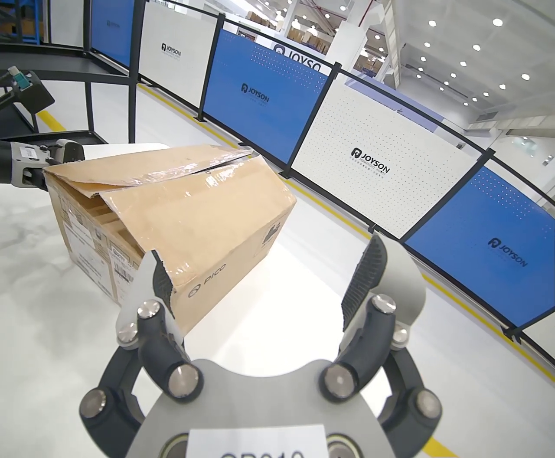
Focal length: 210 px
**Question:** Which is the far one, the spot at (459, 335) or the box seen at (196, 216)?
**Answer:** The spot at (459, 335).

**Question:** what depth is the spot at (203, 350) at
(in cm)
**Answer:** 31.5 centimeters.

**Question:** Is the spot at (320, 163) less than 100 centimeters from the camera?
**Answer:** No.

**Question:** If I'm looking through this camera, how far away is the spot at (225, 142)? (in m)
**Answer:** 2.436 meters.

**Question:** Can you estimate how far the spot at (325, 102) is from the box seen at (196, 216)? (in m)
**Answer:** 2.274 meters.

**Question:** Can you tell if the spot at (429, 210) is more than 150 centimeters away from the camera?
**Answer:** Yes.

